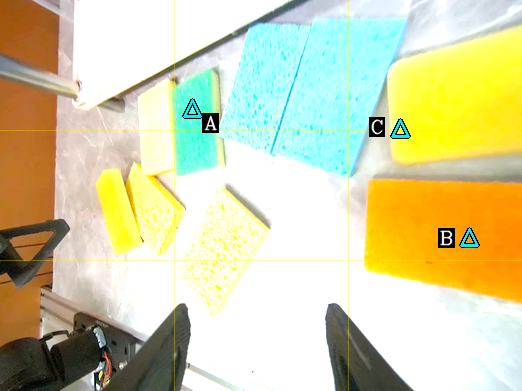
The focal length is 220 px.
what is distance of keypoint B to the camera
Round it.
14 centimetres.
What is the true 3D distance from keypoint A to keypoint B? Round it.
28 centimetres.
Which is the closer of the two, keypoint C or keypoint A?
Keypoint C.
